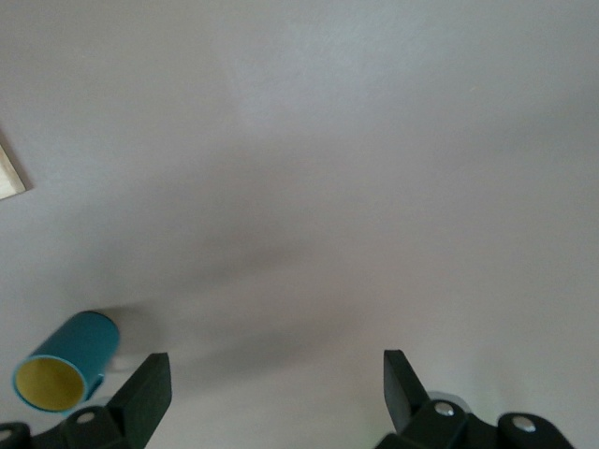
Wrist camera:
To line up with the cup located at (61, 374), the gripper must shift left.
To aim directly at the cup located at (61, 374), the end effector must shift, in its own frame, down.
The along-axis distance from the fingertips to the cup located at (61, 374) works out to 28 cm.
